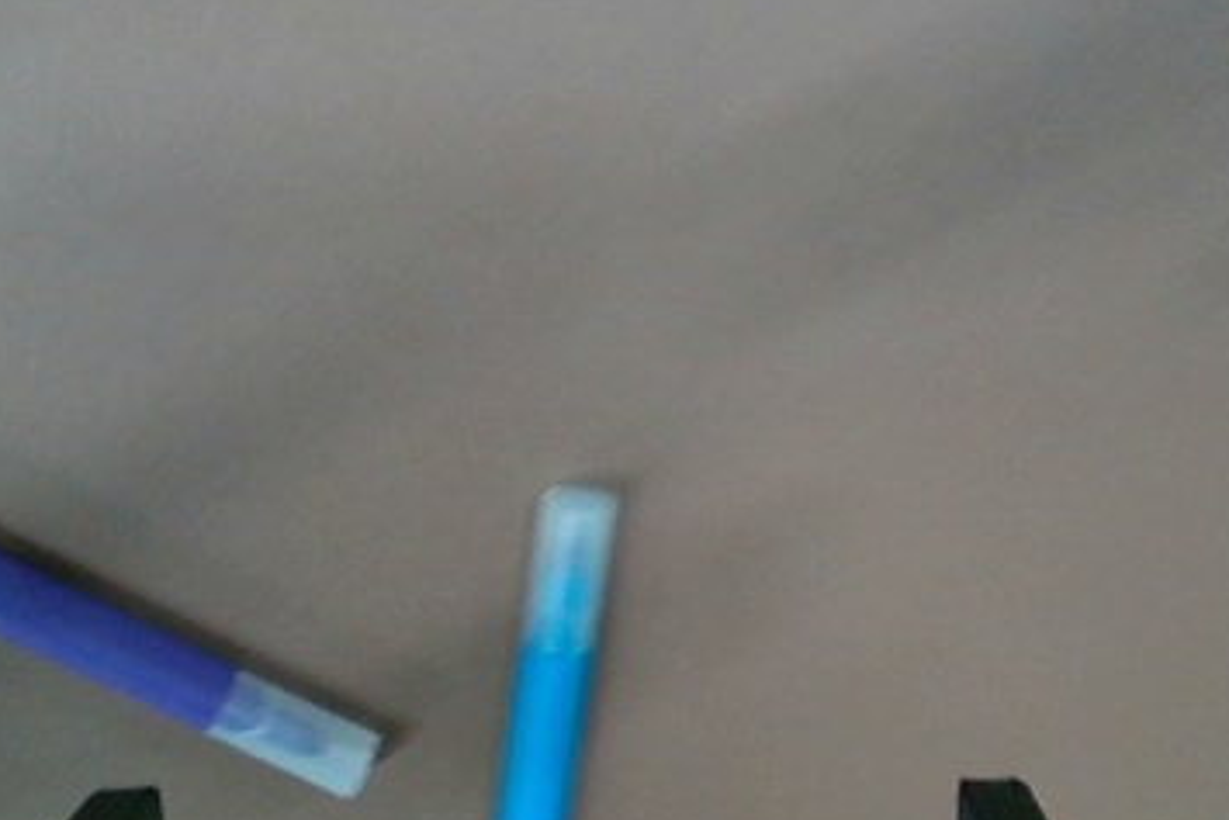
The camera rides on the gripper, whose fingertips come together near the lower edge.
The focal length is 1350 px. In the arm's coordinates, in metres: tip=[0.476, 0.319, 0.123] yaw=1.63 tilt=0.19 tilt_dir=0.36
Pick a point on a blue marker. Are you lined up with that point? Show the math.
Blue marker: pixel (569, 558)
Where the gripper would land: (561, 425)
Gap right in the picture ≈ 0.000 m
Gap up in the picture ≈ -0.028 m
Picture right, in the arm's axes = (cos(yaw), sin(yaw)) = (cos(1.63), sin(1.63)) = (-0.059, 0.998)
Picture up, in the arm's axes = (-sin(yaw), cos(yaw)) = (-0.998, -0.059)
Move = gap right × picture right + gap up × picture up = 0.000 × (-0.059, 0.998) + (-0.028) × (-0.998, -0.059) = (0.028, 0.002) m
New position = tip + move = (0.476, 0.319) + (0.028, 0.002) = (0.504, 0.321) m
Distance to move = √(0.028² + 0.002²) = 0.028 m
Lined up (within 0.02 m)? 0.028 ≥ 0.02, so no
